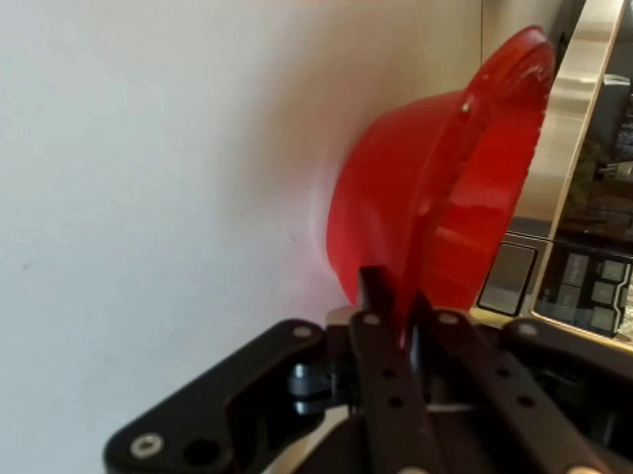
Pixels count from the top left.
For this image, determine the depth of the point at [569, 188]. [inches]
Approximately 16.3 inches.

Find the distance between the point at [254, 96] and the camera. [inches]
I'd estimate 5.7 inches.

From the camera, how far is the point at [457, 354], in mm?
Around 107 millimeters.

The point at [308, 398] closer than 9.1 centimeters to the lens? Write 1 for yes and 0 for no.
0

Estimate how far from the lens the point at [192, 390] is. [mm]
Its depth is about 99 millimeters.

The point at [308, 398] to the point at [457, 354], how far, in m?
I'd say 0.040 meters.

